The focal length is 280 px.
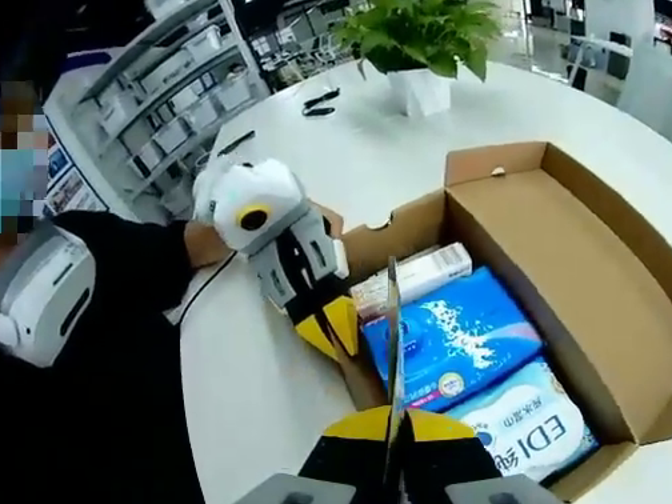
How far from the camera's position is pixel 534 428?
12.8cm

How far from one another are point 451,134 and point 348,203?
10.47 inches

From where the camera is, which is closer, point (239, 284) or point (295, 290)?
point (295, 290)

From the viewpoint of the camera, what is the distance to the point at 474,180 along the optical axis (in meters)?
0.27

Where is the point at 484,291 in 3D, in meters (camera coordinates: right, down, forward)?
(0.127, 0.032, 0.216)

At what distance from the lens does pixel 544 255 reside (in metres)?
0.19

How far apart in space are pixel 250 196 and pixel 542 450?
0.940ft

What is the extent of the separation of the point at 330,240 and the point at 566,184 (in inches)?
10.98

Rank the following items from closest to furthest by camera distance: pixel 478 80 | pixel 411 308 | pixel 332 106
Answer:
pixel 411 308 → pixel 478 80 → pixel 332 106

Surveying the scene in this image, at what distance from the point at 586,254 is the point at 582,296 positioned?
5.5cm

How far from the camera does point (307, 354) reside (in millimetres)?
314

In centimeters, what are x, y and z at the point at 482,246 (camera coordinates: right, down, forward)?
(13.2, -0.8, 23.2)

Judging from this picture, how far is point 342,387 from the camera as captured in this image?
272 mm

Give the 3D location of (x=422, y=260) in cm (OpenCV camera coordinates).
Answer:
(8.0, 0.8, 25.5)

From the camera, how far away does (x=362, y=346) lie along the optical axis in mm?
236

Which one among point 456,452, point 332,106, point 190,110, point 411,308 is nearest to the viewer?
point 456,452

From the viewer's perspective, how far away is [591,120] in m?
0.40

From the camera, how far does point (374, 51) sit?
0.48m

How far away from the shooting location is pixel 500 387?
0.16 metres

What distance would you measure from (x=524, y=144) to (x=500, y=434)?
30.0cm

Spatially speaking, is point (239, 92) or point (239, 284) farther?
point (239, 92)

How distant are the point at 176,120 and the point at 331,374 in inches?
93.58

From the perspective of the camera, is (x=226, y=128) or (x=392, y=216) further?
(x=226, y=128)
